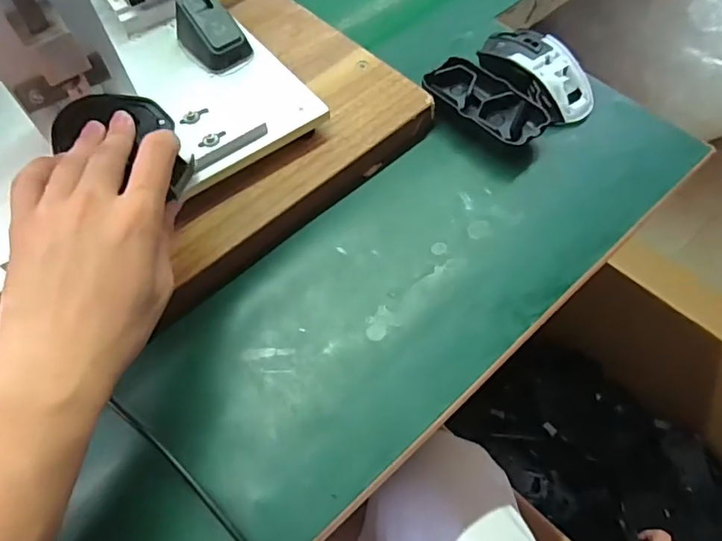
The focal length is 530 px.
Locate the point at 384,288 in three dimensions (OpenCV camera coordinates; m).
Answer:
(0.017, 0.014, 0.397)

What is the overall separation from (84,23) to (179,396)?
9.80 inches

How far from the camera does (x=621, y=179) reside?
44.2 cm

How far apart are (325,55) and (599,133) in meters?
0.255

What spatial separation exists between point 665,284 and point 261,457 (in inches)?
27.62

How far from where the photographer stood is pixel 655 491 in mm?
789

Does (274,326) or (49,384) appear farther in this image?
(274,326)

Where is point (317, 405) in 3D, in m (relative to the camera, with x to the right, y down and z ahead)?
(-0.029, 0.091, 0.360)

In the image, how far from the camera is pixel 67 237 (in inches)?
10.54

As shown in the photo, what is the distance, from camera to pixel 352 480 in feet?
1.093

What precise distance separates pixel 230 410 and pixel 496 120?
324mm

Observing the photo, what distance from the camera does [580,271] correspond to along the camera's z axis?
1.313 ft

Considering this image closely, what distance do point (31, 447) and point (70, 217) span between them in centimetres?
11.1

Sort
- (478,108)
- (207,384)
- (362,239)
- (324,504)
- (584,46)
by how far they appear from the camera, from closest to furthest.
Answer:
(324,504), (207,384), (362,239), (478,108), (584,46)

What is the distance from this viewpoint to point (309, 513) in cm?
32.5

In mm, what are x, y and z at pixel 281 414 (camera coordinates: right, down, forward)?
(-53, 97, 357)

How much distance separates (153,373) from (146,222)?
0.436 feet

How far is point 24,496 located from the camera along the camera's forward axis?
0.234 metres

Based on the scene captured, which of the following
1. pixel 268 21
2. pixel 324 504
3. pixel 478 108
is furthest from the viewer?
pixel 268 21

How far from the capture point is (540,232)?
0.418 meters

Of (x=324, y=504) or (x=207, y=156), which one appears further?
(x=207, y=156)

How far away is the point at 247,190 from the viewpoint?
41.2 cm

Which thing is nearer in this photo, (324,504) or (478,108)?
(324,504)
